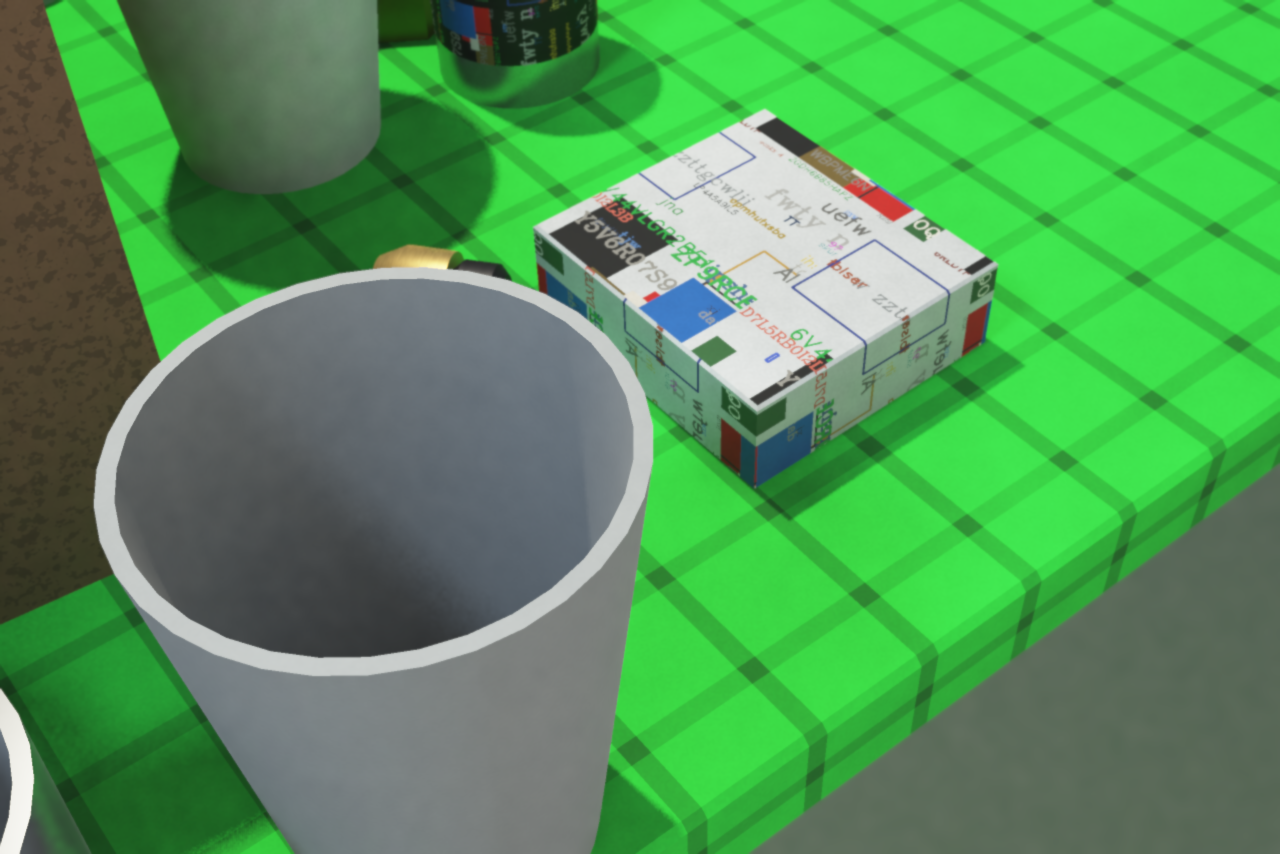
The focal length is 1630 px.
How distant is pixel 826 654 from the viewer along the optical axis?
349 millimetres

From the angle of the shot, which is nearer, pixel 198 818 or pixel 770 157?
pixel 198 818

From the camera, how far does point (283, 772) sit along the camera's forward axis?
25.1 cm

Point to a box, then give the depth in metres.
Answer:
[766, 291], 0.390 metres

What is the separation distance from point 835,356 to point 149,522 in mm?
171

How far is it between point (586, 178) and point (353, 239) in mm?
69

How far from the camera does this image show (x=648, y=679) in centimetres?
34.6

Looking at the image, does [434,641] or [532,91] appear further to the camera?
[532,91]

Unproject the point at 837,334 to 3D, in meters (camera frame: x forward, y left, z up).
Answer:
(0.379, -0.046, 0.021)

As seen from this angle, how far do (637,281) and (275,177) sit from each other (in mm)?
127

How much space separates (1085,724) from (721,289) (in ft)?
3.076

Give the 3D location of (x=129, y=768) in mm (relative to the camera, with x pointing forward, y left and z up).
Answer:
(334, 104, -70)

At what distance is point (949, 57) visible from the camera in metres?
0.505

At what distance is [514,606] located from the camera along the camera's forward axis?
12.63 inches

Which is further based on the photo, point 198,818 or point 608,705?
point 198,818

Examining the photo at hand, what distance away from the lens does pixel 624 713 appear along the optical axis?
340 mm

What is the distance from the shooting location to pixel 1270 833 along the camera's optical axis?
3.828 ft

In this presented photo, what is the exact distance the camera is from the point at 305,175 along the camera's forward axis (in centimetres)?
46.3
